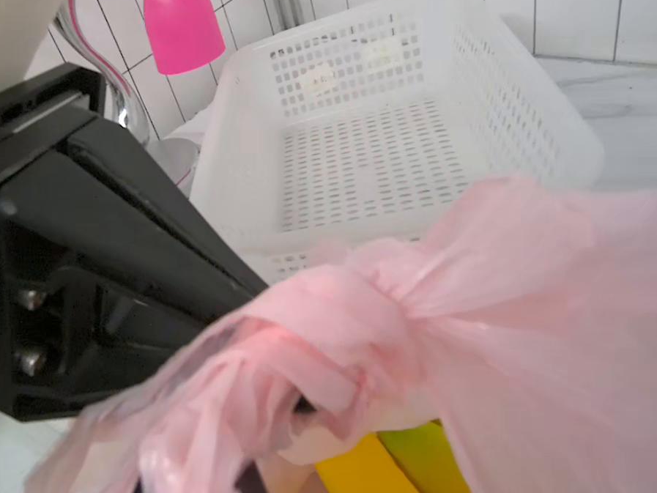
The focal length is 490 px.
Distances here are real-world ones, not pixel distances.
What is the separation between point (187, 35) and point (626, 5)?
0.45 meters

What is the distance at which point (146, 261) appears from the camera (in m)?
0.10

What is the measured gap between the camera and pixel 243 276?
0.12 meters

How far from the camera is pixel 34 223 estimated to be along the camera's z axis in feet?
0.29

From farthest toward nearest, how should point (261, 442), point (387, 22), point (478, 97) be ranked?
point (387, 22)
point (478, 97)
point (261, 442)

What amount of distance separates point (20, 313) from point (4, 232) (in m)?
0.02

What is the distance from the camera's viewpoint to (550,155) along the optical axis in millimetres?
374

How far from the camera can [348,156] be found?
56.9 cm

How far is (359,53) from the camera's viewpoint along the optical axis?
23.51 inches

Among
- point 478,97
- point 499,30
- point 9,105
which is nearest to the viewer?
point 9,105

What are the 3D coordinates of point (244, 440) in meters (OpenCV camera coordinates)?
(-0.014, 0.028, 0.080)

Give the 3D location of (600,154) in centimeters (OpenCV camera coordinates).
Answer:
(15.0, -5.3, 33.5)

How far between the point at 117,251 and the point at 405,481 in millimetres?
200

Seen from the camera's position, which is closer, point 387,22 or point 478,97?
point 478,97

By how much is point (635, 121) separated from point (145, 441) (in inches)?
21.57

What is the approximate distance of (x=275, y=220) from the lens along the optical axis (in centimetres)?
50.6

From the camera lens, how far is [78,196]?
99 millimetres

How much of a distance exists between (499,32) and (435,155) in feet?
0.41

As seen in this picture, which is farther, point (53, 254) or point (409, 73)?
point (409, 73)

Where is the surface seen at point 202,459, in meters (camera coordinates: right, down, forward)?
(-0.019, 0.029, 0.073)

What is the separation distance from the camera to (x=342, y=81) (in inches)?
24.18

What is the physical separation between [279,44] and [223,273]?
0.53m
